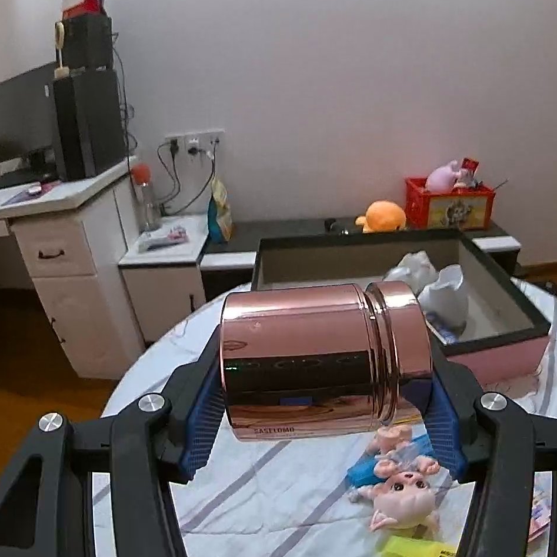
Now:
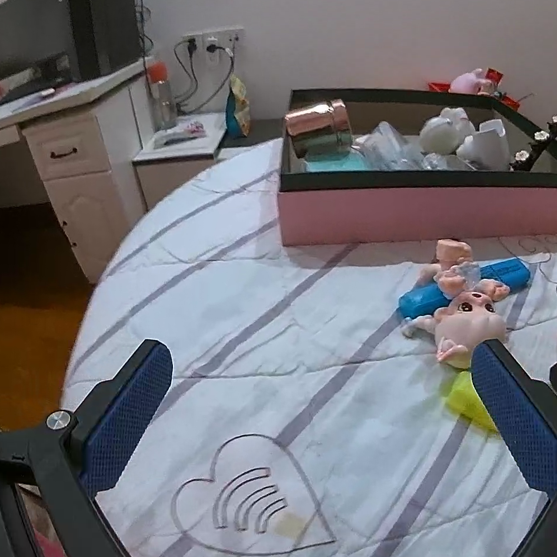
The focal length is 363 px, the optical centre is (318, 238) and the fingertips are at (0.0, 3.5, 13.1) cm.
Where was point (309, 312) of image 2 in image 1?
[270, 480]
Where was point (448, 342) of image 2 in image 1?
[380, 515]
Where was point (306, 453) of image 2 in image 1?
out of view
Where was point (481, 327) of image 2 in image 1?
[408, 507]
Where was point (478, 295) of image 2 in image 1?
[410, 475]
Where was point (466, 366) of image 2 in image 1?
[398, 528]
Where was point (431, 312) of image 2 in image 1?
[373, 484]
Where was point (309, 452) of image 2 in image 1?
out of view
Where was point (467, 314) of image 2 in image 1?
[398, 493]
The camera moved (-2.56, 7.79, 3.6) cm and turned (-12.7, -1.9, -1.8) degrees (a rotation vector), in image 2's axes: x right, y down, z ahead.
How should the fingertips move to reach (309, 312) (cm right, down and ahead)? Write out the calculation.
In image 1: (270, 480)
Lens distortion: too large to triangulate
Depth ≈ 21.7 cm
Right of the camera = (x − centre x) × depth / focal length = (309 − 318) × 21.7 / 363 = -0.5 cm
Down from the camera = (y − centre y) × depth / focal length = (312 − 238) × 21.7 / 363 = 4.4 cm
Offset = (right, down, depth) − fingertips = (-0.5, 4.4, 21.7) − (0.0, 3.5, 13.1) = (-0.5, 0.9, 8.6) cm
Between the fingers? no
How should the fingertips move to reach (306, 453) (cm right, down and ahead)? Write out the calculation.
In image 1: out of view, so can't triangulate
Depth ≈ 14.5 cm
Right of the camera ≈ -0.5 cm
Down from the camera ≈ 9.8 cm
Offset = (right, down, depth) − fingertips = (-0.5, 9.8, 14.5) − (0.0, 3.5, 13.1) = (-0.5, 6.3, 1.4) cm
Between the fingers? no
